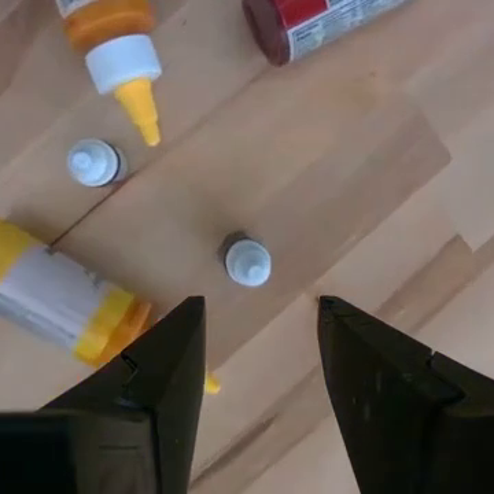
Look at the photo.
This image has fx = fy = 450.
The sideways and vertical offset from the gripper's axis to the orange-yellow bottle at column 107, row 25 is 54 millimeters to the left and 74 millimeters up.
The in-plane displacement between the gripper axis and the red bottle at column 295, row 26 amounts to 15 millimeters to the right and 74 millimeters up.
